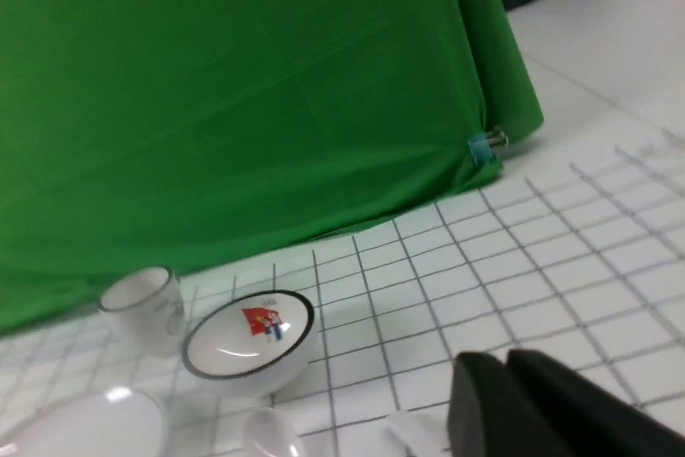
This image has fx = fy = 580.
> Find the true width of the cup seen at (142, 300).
around 2.7 in
